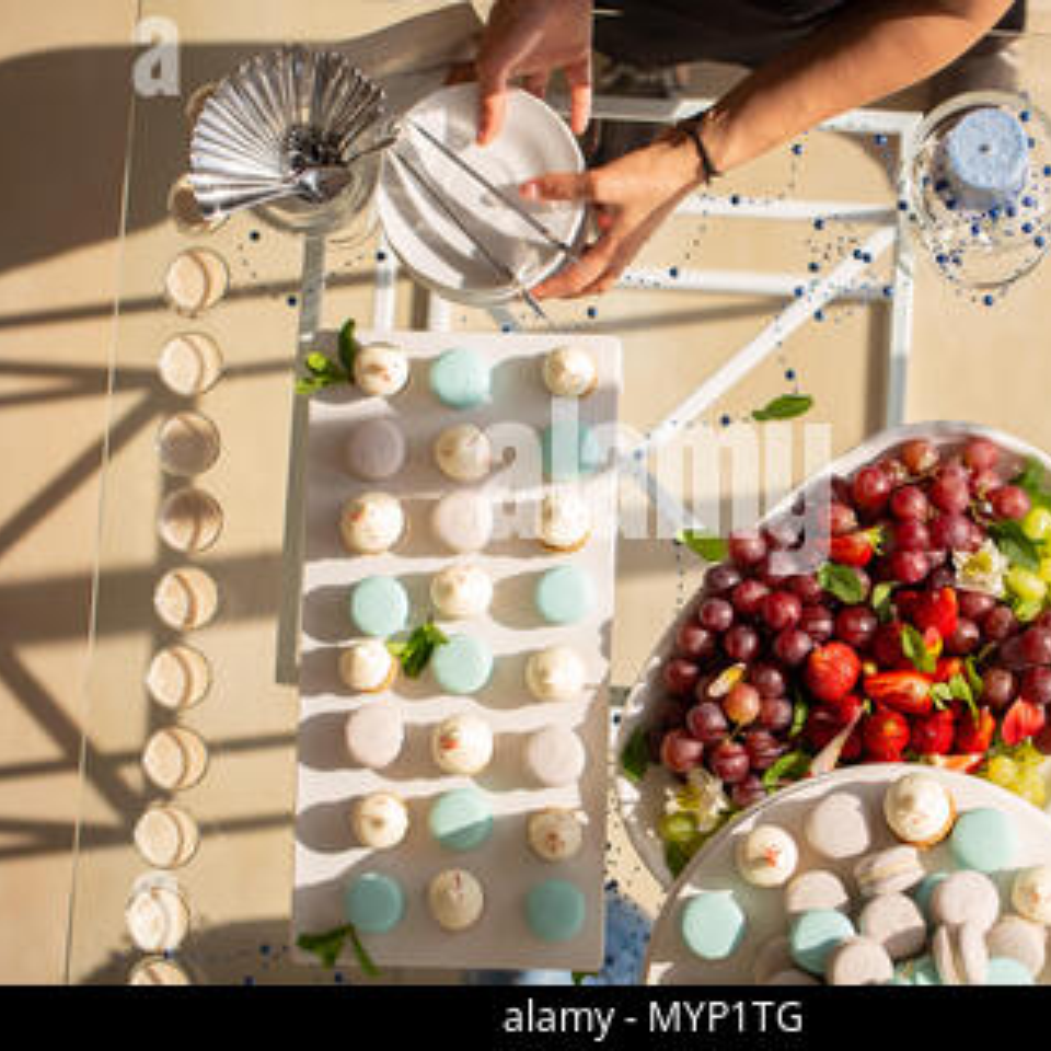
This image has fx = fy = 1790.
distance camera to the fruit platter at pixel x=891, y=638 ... 1.28 meters.
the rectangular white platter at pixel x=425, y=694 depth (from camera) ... 1.30 meters.
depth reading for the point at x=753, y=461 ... 1.37 meters.
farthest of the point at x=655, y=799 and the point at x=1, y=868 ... The point at x=1, y=868.
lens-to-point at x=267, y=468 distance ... 1.36 meters.
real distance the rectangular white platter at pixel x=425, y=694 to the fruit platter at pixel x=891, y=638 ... 0.34 meters.
